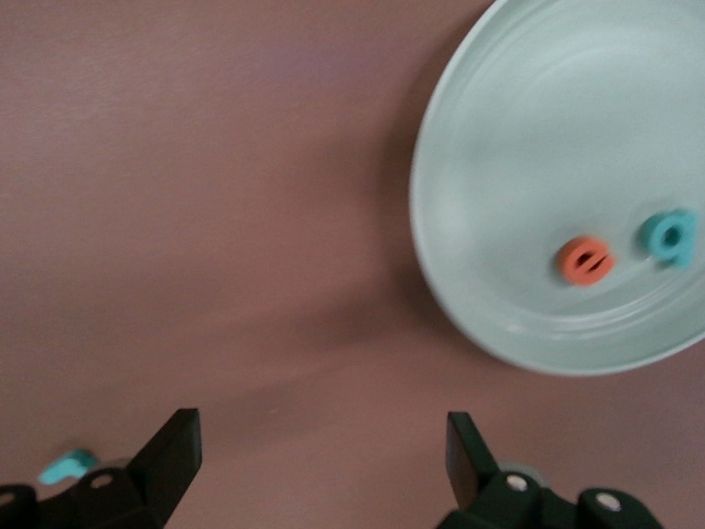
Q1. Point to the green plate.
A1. [529, 132]

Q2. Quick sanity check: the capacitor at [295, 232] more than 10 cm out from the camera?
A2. No capacitor in this image

